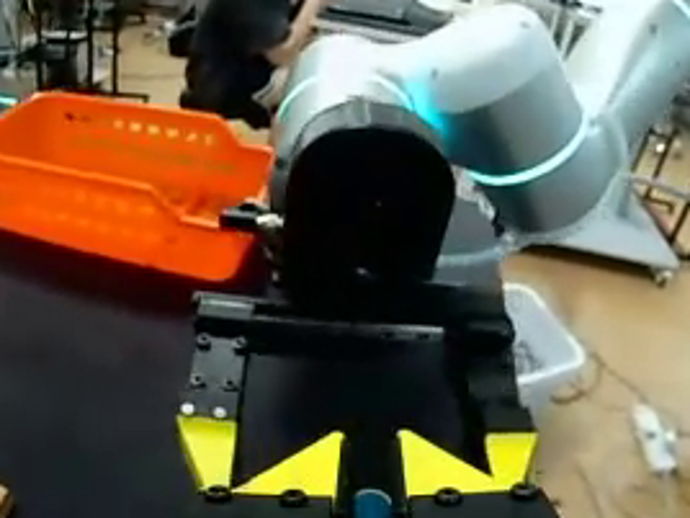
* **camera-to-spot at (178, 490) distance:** 289 millimetres.
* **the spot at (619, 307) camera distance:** 1841 millimetres.
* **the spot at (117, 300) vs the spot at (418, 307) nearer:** The spot at (418, 307).
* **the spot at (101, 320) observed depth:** 388 millimetres.
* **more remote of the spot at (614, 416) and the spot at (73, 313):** The spot at (614, 416).
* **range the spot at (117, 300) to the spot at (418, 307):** 272 millimetres.
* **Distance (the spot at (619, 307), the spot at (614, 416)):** 576 millimetres.
